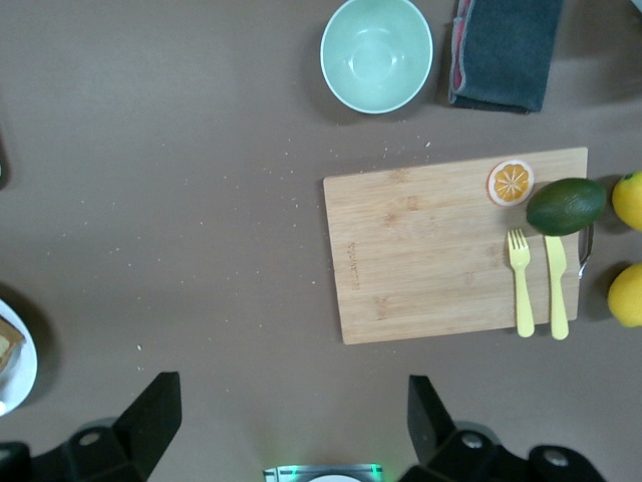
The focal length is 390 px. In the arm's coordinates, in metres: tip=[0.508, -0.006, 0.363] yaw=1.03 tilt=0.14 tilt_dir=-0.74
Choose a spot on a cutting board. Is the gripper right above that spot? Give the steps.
Cutting board: pixel (417, 233)
Where the gripper would land: (320, 217)
Error right in the picture: about 0.128 m
Error up in the picture: about -0.020 m
Picture right, in the arm's axes = (cos(yaw), sin(yaw)) = (cos(1.03), sin(1.03)) = (0.515, 0.857)
Picture up, in the arm's axes = (-sin(yaw), cos(yaw)) = (-0.857, 0.515)
Move = error right * picture right + error up * picture up = 0.128 * (0.515, 0.857) + (-0.020) * (-0.857, 0.515) = (0.083, 0.099) m
New position = tip + move = (0.508, -0.006) + (0.083, 0.099) = (0.591, 0.093) m
Length of the move = sqrt(0.083^2 + 0.099^2) = 0.129 m
Lined up (within 0.02 m)? 0.129 >= 0.02, so no
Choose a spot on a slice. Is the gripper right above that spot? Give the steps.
Slice: pixel (512, 180)
Where the gripper would land: (320, 217)
Error right in the picture: about 0.241 m
Error up in the picture: about 0.049 m
Picture right, in the arm's axes = (cos(yaw), sin(yaw)) = (cos(1.03), sin(1.03)) = (0.515, 0.857)
Picture up, in the arm's axes = (-sin(yaw), cos(yaw)) = (-0.857, 0.515)
Move = error right * picture right + error up * picture up = 0.241 * (0.515, 0.857) + 0.049 * (-0.857, 0.515) = (0.082, 0.232) m
New position = tip + move = (0.508, -0.006) + (0.082, 0.232) = (0.590, 0.226) m
Length of the move = sqrt(0.082^2 + 0.232^2) = 0.246 m
Lined up (within 0.02 m)? 0.246 >= 0.02, so no
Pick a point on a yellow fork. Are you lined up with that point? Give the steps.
Yellow fork: pixel (518, 246)
Where the gripper would land: (320, 217)
Error right in the picture: about 0.256 m
Error up in the picture: about -0.036 m
Picture right, in the arm's axes = (cos(yaw), sin(yaw)) = (cos(1.03), sin(1.03)) = (0.515, 0.857)
Picture up, in the arm's axes = (-sin(yaw), cos(yaw)) = (-0.857, 0.515)
Move = error right * picture right + error up * picture up = 0.256 * (0.515, 0.857) + (-0.036) * (-0.857, 0.515) = (0.163, 0.201) m
New position = tip + move = (0.508, -0.006) + (0.163, 0.201) = (0.671, 0.195) m
Length of the move = sqrt(0.163^2 + 0.201^2) = 0.259 m
Lined up (within 0.02 m)? 0.259 >= 0.02, so no
